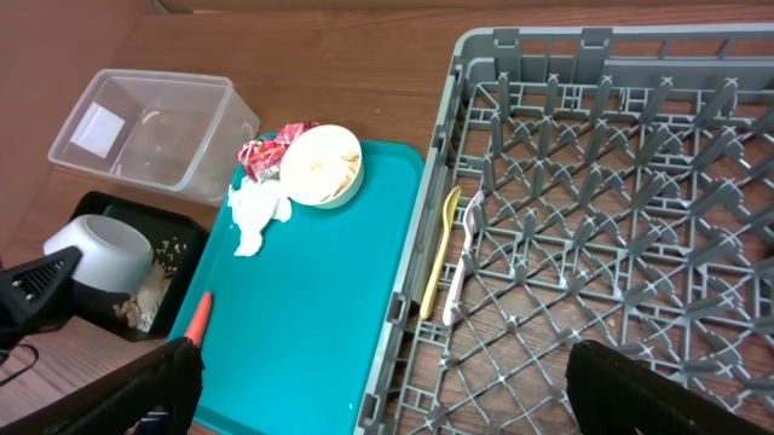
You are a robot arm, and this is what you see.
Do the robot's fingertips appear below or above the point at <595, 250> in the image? Below
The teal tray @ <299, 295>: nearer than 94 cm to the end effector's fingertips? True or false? True
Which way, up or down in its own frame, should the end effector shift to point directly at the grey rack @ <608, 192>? down
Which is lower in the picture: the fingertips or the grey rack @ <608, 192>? The fingertips
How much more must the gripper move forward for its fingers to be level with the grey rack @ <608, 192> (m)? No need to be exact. 0.35
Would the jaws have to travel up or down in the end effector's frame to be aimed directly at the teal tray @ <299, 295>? down
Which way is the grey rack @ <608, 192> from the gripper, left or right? right
